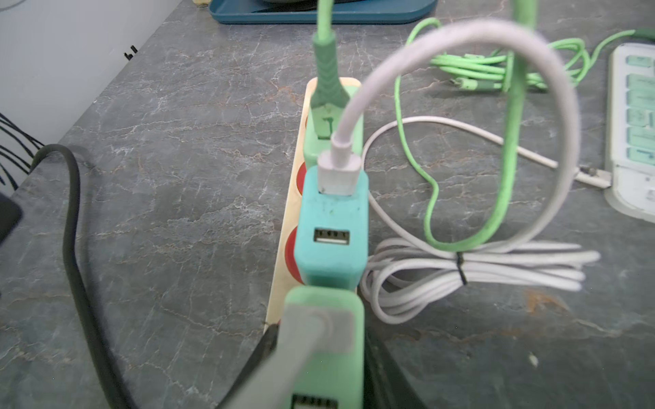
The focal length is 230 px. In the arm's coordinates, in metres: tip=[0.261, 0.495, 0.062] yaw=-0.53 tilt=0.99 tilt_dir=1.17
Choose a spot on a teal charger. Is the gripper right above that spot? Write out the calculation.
Teal charger: at (332, 255)
Spot straight below the gripper: (337, 337)
Offset right in the image ≈ 0.009 m (as if seen from straight overhead; perspective puts the point's pixel left of the landing spot)
Offset up in the image ≈ 0.020 m
Image right, in the arm's axes = (cos(yaw), sin(yaw)) = (cos(-0.53), sin(-0.53)) = (0.863, -0.506)
Image up, in the arm's axes = (-sin(yaw), cos(yaw)) = (0.506, 0.863)
Move = offset right × image right + offset up × image up = 0.009 × (0.863, -0.506) + 0.020 × (0.506, 0.863) = (0.018, 0.013) m
New position = tip + move = (0.261, 0.495) + (0.018, 0.013) = (0.279, 0.508) m
Distance to move = √(0.018² + 0.013²) = 0.022 m
Lined up (within 0.02 m)? 0.022 ≥ 0.02, so no
